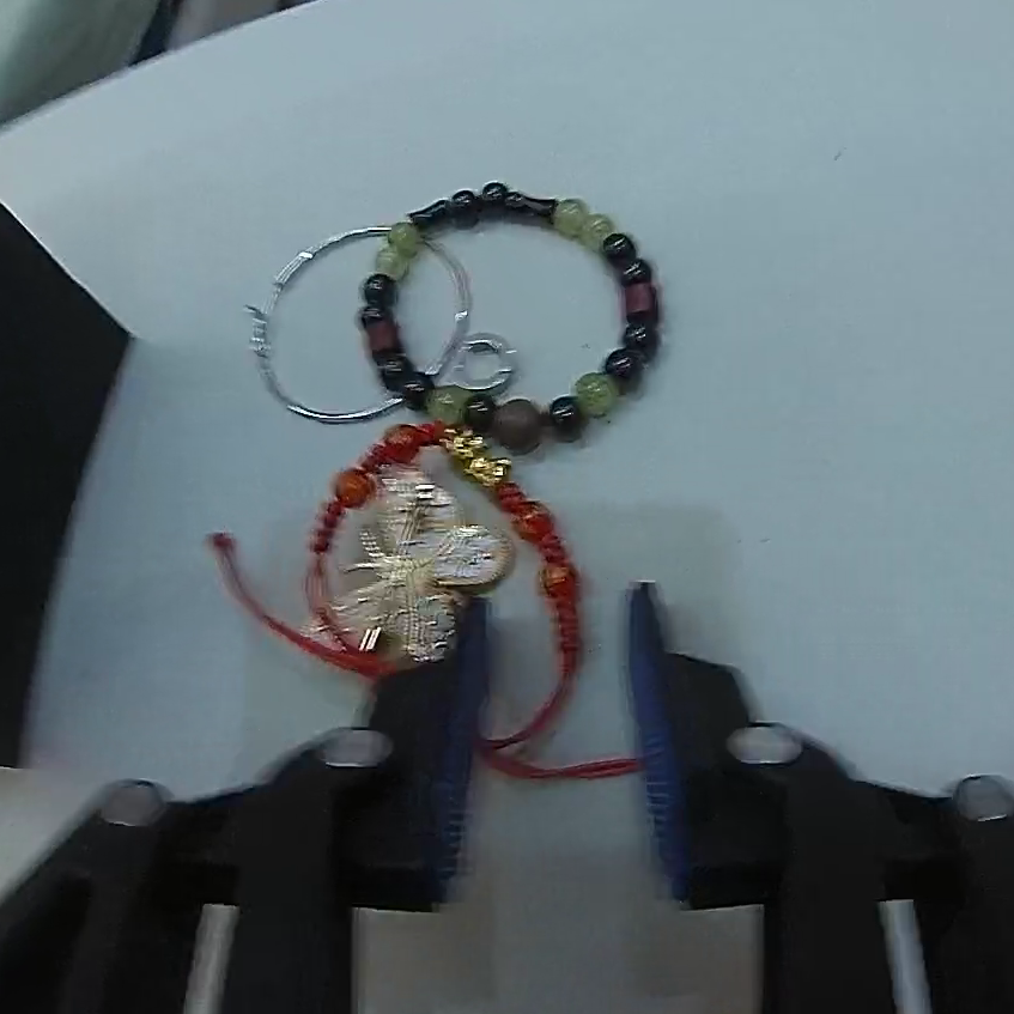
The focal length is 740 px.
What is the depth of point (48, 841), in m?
0.122
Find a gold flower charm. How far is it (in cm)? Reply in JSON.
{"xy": [426, 557], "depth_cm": 13.9}
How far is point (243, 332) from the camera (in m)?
0.170
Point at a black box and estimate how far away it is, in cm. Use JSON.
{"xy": [41, 384], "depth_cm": 13.8}
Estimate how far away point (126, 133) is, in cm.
21.4
